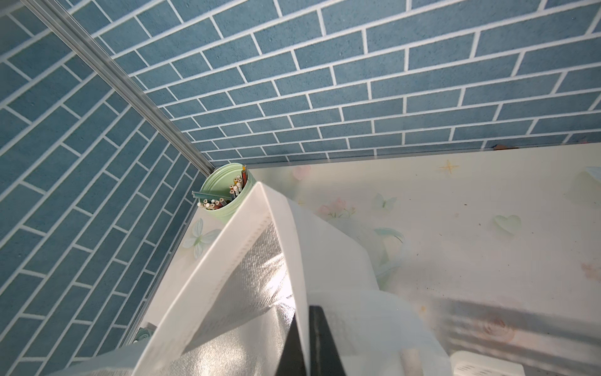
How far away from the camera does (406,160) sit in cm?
48.7

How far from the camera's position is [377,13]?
0.32 m

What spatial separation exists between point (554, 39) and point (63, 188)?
873 millimetres

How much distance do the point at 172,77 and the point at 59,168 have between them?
0.29 m

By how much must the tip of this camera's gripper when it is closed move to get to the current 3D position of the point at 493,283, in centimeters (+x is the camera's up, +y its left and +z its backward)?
(-7.4, -28.8, -22.5)

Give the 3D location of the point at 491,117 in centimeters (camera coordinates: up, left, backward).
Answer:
(13.7, -35.5, -39.7)

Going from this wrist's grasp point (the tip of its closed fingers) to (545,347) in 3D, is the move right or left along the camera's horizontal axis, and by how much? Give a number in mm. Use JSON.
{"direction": "right", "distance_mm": 309}

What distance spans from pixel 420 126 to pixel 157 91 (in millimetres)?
644

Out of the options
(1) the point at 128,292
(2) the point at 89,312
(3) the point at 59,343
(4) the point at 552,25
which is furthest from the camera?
(1) the point at 128,292

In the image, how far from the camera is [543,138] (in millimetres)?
396

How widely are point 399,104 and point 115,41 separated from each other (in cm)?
61.7

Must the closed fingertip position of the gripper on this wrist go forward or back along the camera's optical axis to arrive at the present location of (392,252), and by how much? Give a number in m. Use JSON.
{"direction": "forward", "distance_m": 0.297}

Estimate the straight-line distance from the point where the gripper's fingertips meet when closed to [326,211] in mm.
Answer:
396

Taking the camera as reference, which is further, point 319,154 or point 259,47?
point 319,154

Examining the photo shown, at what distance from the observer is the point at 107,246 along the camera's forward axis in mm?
501

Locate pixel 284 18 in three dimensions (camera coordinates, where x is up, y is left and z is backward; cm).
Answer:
(27.3, 3.1, -34.9)

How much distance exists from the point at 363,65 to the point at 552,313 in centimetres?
44.2

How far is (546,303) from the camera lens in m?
0.29

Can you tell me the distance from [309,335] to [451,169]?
48.6 cm

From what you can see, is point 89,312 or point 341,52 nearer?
point 341,52

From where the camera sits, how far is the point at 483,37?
309 mm

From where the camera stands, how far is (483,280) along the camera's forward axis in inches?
12.84

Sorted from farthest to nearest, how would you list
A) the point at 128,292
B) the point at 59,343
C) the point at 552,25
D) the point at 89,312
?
the point at 128,292 > the point at 89,312 > the point at 59,343 > the point at 552,25

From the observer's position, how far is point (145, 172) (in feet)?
1.91

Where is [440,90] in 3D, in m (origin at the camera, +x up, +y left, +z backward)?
(0.176, -0.248, -0.382)

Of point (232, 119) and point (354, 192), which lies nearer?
point (354, 192)

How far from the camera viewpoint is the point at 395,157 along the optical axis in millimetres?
519
